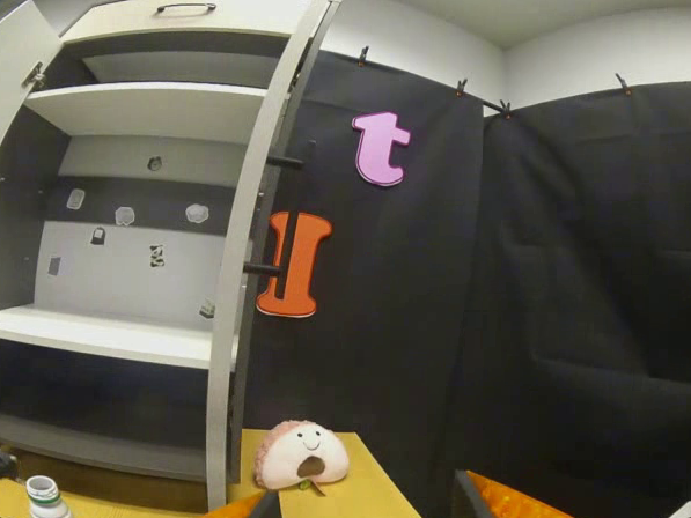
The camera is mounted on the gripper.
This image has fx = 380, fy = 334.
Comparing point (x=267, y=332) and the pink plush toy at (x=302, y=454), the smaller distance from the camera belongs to the pink plush toy at (x=302, y=454).
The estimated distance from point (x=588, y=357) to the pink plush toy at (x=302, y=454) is 78.9 cm.
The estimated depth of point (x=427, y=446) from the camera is 106.1 cm.
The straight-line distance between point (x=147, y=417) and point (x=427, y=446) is 89.6 cm.
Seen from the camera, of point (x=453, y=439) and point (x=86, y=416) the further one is point (x=453, y=439).
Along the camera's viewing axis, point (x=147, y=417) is 62.3 cm out.
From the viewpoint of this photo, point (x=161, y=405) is 71.3 cm away.
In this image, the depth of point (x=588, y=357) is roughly 80.9 cm.
